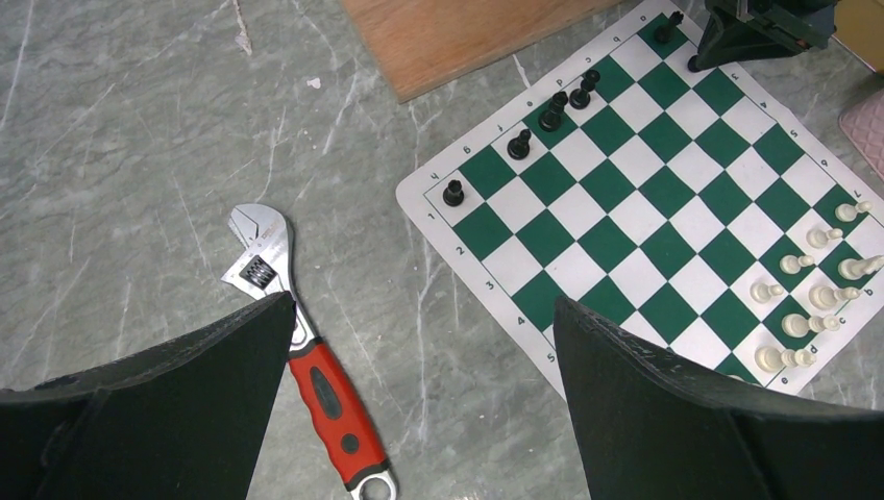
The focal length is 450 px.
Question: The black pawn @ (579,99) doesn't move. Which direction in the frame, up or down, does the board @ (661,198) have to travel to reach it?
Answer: Up

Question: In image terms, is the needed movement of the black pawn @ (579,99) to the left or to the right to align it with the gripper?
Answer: Left

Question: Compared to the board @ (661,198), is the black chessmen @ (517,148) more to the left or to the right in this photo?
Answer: Left

